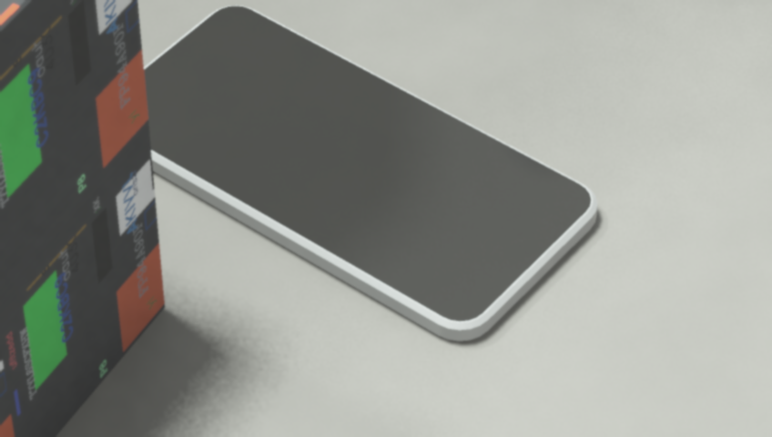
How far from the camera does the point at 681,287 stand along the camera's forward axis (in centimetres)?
81.7

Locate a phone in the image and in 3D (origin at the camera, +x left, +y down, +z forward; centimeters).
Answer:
(358, 173), at (0.9, -1.4, 84.0)

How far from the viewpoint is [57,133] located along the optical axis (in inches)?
27.90

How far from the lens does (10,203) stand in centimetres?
69.9

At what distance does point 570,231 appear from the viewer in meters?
0.82

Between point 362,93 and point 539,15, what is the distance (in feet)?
0.25

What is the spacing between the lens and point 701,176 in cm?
85.1

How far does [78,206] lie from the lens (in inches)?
28.93

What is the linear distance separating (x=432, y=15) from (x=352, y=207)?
10.3 centimetres

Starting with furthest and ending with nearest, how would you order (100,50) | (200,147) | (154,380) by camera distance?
(200,147) > (154,380) > (100,50)

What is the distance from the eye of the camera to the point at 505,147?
2.783 ft

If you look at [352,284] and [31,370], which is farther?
[352,284]

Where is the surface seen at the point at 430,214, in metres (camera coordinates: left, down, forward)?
(-0.014, -0.001, 0.828)

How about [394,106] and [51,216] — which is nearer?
[51,216]

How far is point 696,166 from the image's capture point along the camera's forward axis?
0.85 m

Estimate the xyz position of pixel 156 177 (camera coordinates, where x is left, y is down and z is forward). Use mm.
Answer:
(73, -13, 851)

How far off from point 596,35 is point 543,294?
120 millimetres

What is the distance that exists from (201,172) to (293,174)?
2.9 centimetres
